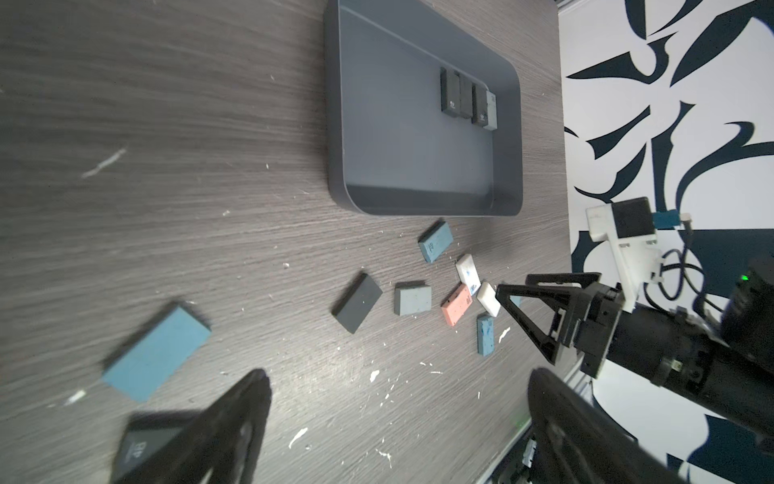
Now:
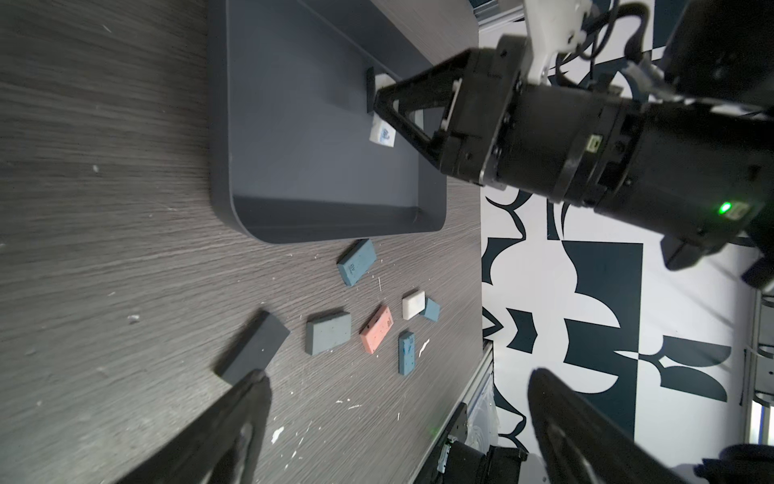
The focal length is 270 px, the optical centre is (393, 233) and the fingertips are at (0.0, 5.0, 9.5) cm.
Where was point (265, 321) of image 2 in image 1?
[364, 281]
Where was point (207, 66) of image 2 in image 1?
[325, 92]
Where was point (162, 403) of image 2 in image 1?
[301, 327]
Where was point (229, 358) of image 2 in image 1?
[340, 305]
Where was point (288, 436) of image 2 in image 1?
[382, 379]
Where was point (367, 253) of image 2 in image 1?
[445, 235]
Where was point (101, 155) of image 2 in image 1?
[270, 158]
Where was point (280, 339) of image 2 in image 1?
[375, 297]
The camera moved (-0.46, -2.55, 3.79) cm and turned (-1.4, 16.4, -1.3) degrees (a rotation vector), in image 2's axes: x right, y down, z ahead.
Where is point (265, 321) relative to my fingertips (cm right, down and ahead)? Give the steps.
Match in image 1: (364, 281)
Lens distortion: small
With the camera's turn undone = (364, 281) rotated by (1.4, -16.4, 1.3) degrees = (280, 276)
Parallax in y = 276 - 321 = -45 px
Pixels from centre = 276 - 233 = 43 px
Depth = (focal length * move down - pixels from centre * move ahead) / parallax = (270 * (-2.55) - 43 * 3.79) / (-45) = (-688.5 - 162.97) / (-45) = -851.47 / (-45) = 18.9 cm
Right of the camera ~ -9.0 cm
Down from the camera ~ 5.8 cm
From the fingertips = (right, down, depth) - fingertips = (-9.0, 5.8, 18.9) - (0.0, 5.0, 9.5) = (-9.0, 0.8, 9.4) cm
Would the fingertips close on that exact spot? no
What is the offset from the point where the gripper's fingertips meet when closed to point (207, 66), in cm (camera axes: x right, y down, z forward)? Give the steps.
Match in image 1: (325, 92)
Lens distortion: small
With the camera's turn undone = (325, 92) rotated by (1.4, -16.4, 1.3) degrees = (236, 62)
Parallax in x = 236 - 207 = 29 px
Pixels from centre = 236 - 393 = -157 px
Depth = (focal length * move right - pixels from centre * move ahead) / parallax = (270 * (-0.46) - (-157) * 3.79) / 29 = (-124.2 - (-595.03)) / 29 = 470.83 / 29 = 16.2 cm
Right of the camera ~ -11.3 cm
Down from the camera ~ -9.4 cm
From the fingertips = (right, down, depth) - fingertips = (-11.3, -9.4, 16.2) - (0.0, 5.0, 9.5) = (-11.3, -14.4, 6.7) cm
Would the fingertips close on that exact spot? no
